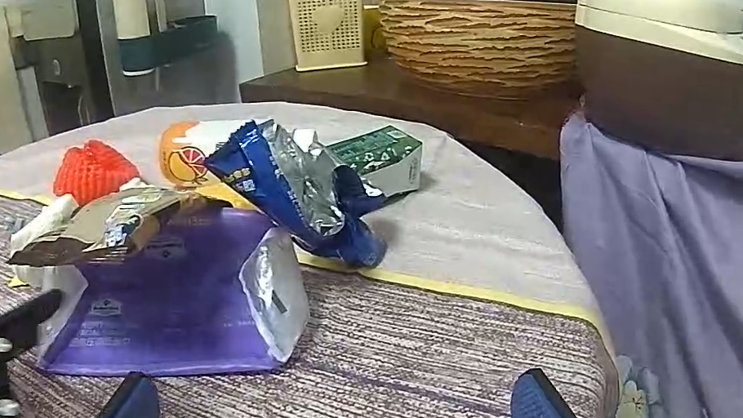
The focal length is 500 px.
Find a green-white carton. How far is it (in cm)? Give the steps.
Location: (384, 157)
Opposite edges: (349, 138), (419, 177)
Size in the image = √((419 − 349)² + (177 − 138)²) = 80 px
Physical size ≈ 6.7 cm
Distance = focal length × physical size / size in the image = 500 × 6.7 / 80 = 41.9 cm
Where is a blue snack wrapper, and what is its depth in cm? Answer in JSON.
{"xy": [303, 194], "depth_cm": 26.9}
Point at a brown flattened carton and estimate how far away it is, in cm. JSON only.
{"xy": [105, 221], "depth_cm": 23.8}
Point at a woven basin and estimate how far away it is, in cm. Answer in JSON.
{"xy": [478, 38], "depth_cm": 59.5}
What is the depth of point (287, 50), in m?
0.930
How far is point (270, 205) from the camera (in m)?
0.259
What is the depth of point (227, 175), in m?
0.251
